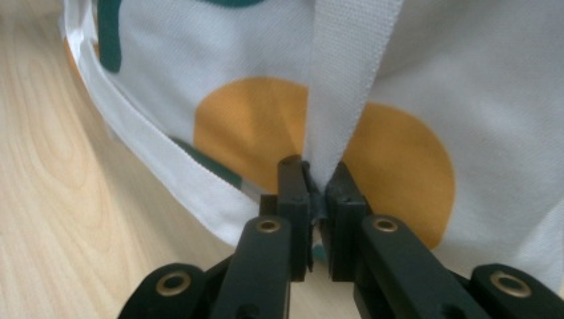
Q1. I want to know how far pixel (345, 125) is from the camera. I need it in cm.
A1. Depth: 8.2 cm.

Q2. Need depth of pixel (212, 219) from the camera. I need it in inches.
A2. It's 5.6 in away.

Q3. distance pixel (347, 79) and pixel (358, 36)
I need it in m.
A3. My estimate is 0.011 m.

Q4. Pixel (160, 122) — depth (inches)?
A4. Its depth is about 6.1 in.

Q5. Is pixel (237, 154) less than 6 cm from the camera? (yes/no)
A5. no

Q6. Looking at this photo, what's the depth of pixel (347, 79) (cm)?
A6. That's 7.7 cm.

